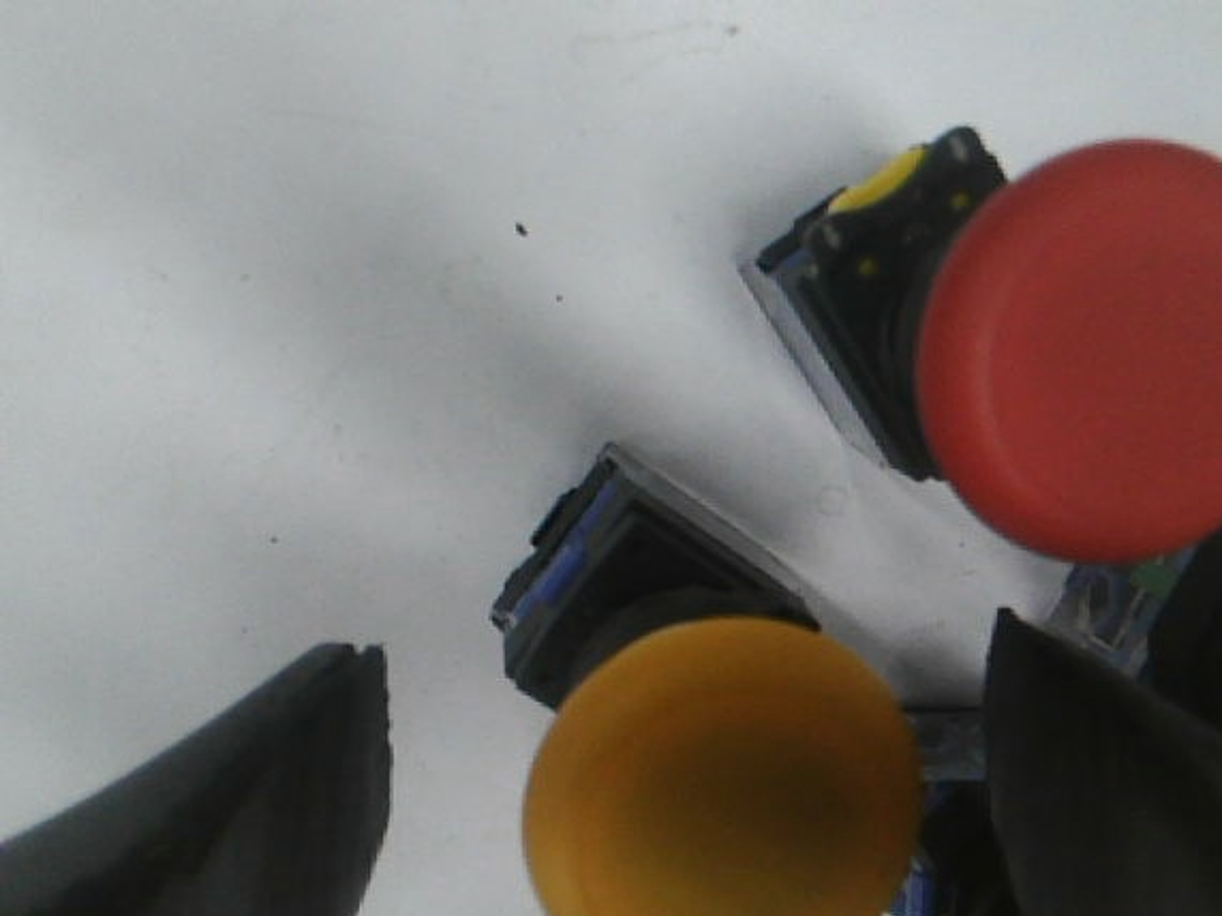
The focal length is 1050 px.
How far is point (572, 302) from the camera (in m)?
0.158
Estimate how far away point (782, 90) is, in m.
0.157
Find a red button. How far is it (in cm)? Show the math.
Position in the image: (1120, 341)
Endpoints: (1050, 554), (1186, 148)
Apparent size = sqrt((1186 - 1050)^2 + (554 - 148)^2) = 428 px
Physical size ≈ 3.8 cm
Depth = focal length * physical size / apparent size = 1050 * 3.8 / 428 = 9.3 cm
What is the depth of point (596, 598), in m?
0.135
